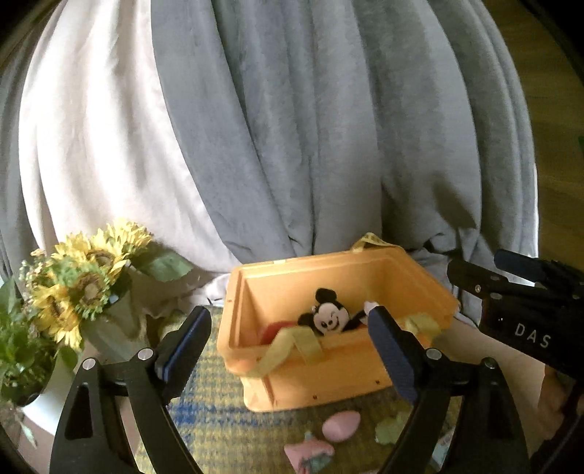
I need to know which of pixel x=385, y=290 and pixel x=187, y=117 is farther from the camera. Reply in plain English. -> It's pixel x=385, y=290.
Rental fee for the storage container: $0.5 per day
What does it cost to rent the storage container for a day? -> $0.5 per day
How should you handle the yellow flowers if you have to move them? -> Move them slowly and hold them by their pot, so the petals and stems aren't crushed.
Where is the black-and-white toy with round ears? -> It is inside the open container in front of the curtains.
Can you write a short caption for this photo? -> A black gripper reaches toward an orange bin of toys, with curtains behind and yellow flowers to the side.
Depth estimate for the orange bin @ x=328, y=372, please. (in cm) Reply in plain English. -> It's about 23.6 cm away.
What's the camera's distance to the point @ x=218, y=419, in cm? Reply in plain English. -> Around 23.8 cm.
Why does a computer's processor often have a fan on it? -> The fan carries heat away so that the processor doesn't overheat.
